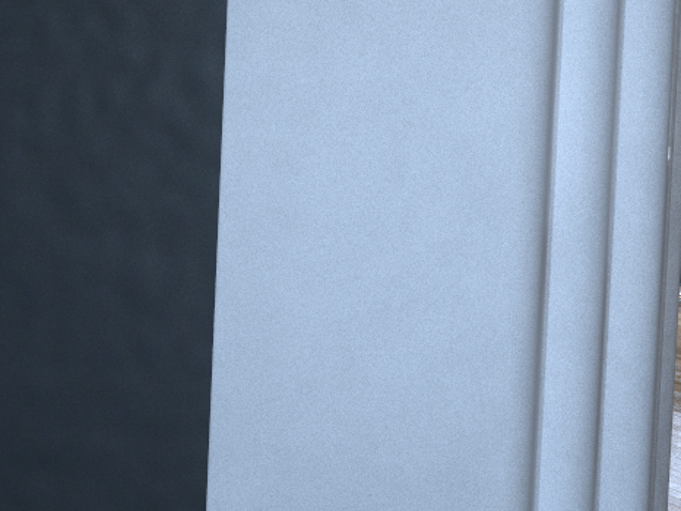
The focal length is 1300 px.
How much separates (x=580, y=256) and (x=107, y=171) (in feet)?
0.43

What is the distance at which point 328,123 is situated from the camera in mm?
306

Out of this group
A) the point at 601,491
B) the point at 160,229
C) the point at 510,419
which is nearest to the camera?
the point at 510,419

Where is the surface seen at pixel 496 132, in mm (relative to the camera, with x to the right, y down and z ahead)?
(36, -28, 295)

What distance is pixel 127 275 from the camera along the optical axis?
0.36m

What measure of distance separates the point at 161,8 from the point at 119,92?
0.08 ft

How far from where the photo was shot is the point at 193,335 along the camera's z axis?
35cm

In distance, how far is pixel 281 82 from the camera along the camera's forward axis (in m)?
0.31

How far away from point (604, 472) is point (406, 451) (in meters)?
0.05

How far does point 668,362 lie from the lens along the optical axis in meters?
1.25

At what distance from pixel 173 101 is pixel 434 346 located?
0.10 metres

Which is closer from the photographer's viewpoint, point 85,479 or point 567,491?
point 567,491

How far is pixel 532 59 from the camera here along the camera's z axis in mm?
292

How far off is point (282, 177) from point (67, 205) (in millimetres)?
78

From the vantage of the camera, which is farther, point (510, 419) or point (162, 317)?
point (162, 317)

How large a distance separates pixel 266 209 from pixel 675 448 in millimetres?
3760

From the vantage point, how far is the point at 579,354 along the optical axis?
1.01 feet

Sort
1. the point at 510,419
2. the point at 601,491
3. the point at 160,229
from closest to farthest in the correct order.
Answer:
the point at 510,419 → the point at 601,491 → the point at 160,229

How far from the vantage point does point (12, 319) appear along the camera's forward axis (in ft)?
1.20

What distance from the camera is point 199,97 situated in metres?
0.35

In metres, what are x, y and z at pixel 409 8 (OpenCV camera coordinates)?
(0.02, -0.06, 0.30)

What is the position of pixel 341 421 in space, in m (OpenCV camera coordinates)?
(0.00, 0.04, 0.31)

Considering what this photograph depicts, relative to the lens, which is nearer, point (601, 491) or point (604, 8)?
point (604, 8)
